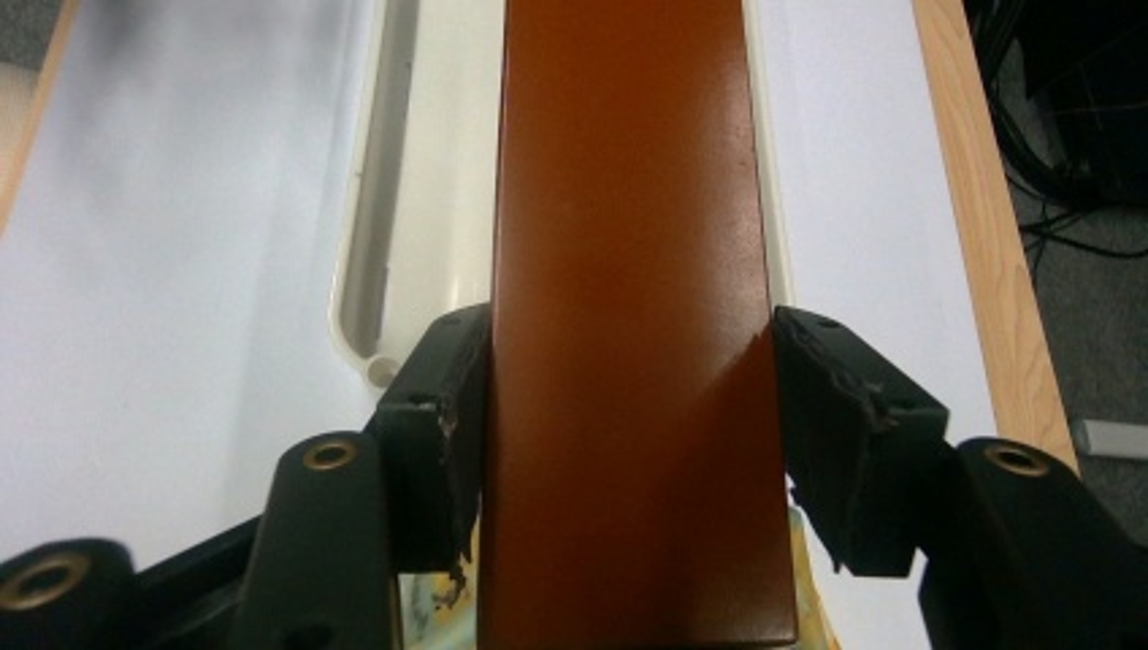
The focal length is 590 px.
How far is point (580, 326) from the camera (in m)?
0.09
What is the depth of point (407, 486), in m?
0.07
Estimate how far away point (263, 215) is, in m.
0.27
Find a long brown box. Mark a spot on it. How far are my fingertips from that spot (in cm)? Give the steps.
Where the fingertips would meet: pixel (619, 358), depth: about 11.2 cm
Long brown box: pixel (634, 537), depth: about 8.3 cm
Forward = object depth - fingertip depth = 8.3 - 11.2 = -2.9 cm
Right of the fingertips: about 0.0 cm
Down from the fingertips: about 2.3 cm
Straight-line distance = sqrt(forward^2 + right^2 + down^2) = sqrt((-2.9)^2 + 0.0^2 + 2.3^2) = 3.7 cm
